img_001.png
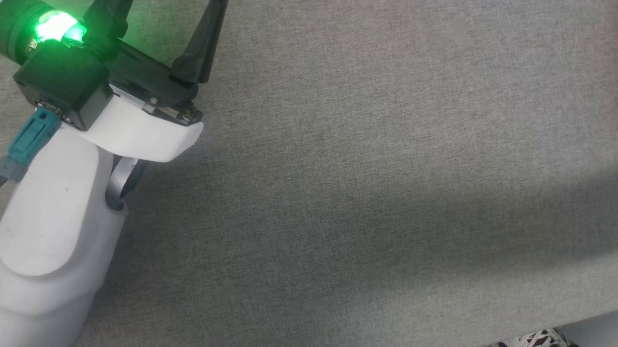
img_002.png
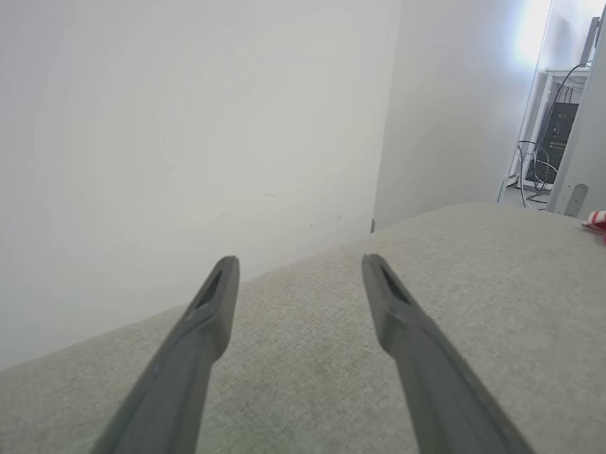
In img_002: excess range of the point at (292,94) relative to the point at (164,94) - 11 centimetres.
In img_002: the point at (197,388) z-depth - 7 centimetres.
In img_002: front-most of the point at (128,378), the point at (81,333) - The point at (128,378).
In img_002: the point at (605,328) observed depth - 20 centimetres.
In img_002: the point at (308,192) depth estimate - 49 centimetres.
